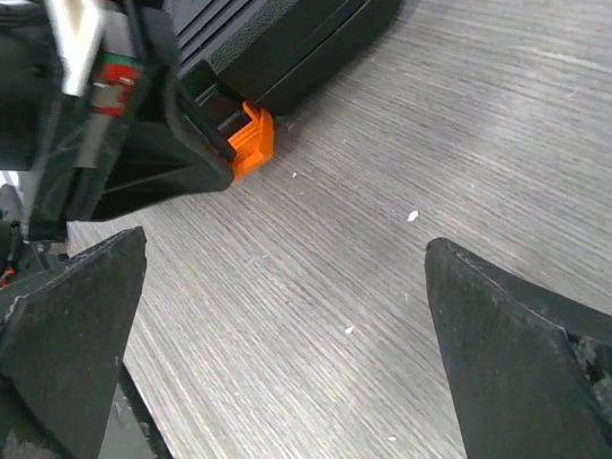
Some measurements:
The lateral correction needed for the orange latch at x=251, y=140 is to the left.
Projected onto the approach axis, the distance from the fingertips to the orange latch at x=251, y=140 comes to 11.6 centimetres.
